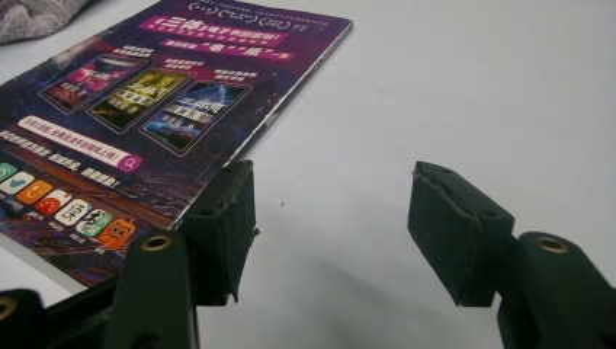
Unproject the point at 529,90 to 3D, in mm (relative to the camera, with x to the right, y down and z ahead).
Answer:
(145, -55, 205)

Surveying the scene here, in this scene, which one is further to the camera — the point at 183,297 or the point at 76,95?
the point at 76,95

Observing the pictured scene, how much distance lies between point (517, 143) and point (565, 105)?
54 mm

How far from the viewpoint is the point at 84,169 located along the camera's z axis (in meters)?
0.17

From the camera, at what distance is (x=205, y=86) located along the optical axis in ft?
0.69

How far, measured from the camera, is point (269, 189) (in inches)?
6.27

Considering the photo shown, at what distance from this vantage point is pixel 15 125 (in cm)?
19.1

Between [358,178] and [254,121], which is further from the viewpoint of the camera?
[254,121]

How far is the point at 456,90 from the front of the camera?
0.680 feet

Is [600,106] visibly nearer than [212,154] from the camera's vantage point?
No

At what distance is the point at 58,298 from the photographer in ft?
0.42

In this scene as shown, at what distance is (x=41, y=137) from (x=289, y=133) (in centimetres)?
14.6

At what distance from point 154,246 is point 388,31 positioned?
26.2 cm

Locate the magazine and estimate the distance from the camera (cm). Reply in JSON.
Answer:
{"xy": [144, 109], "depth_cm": 19.7}

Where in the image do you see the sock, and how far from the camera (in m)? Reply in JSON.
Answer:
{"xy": [35, 16], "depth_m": 0.287}

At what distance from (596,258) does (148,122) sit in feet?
0.76

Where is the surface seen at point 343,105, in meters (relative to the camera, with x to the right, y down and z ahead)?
(0.023, -0.044, 0.202)

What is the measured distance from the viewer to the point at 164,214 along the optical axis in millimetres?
143

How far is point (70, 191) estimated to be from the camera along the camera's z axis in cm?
15.5
